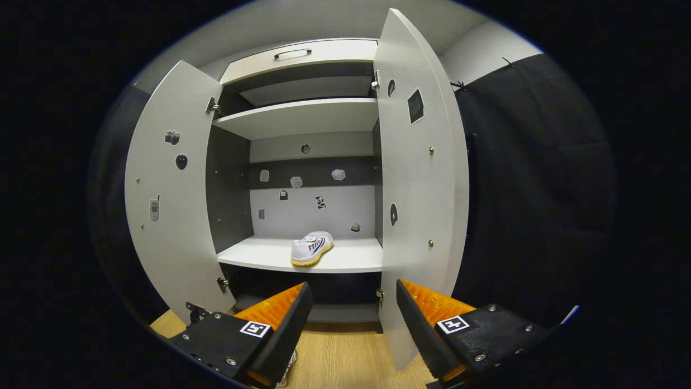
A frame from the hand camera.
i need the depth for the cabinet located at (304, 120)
Depth: 52.3 centimeters.

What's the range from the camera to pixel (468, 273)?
About 76.2 centimeters from the camera.

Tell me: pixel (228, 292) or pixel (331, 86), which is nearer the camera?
Pixel (228, 292), it seems.

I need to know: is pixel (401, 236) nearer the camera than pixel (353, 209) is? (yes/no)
yes

